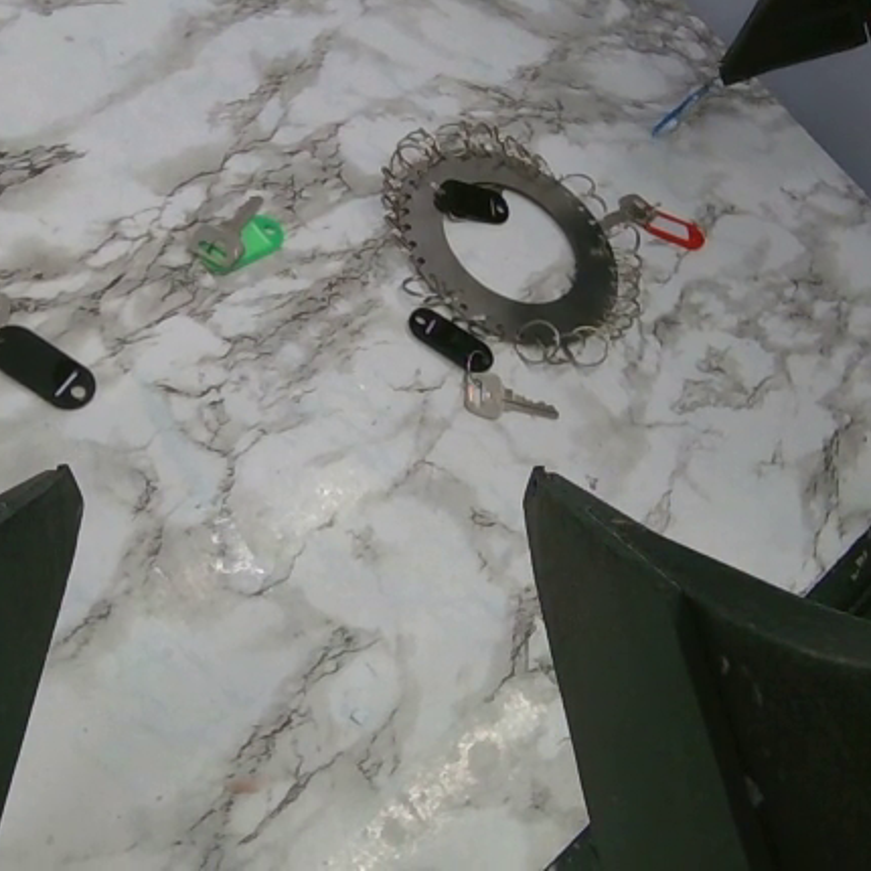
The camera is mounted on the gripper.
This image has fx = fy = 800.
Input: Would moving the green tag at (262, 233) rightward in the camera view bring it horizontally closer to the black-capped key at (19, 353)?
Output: no
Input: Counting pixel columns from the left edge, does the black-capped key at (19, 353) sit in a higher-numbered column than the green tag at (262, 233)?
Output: no
